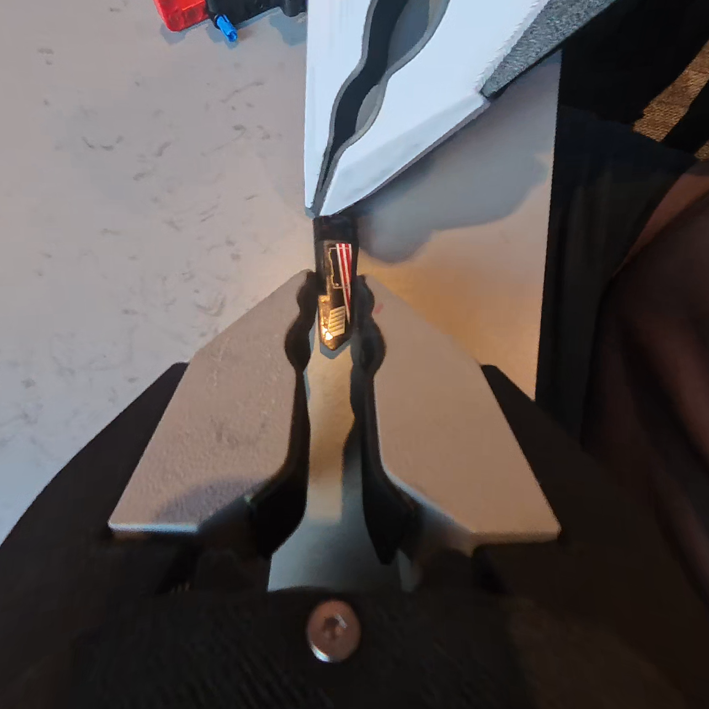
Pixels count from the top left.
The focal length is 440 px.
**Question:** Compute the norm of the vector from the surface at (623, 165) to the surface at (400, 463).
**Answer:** 28.9 centimeters

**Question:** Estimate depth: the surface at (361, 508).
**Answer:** 14.3 centimeters

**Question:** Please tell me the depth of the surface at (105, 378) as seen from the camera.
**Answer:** 14.2 centimeters

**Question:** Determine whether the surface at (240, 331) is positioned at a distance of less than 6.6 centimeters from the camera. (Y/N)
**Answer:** N

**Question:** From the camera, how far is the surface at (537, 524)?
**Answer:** 6.8 centimeters

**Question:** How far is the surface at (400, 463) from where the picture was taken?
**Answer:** 7.6 centimeters

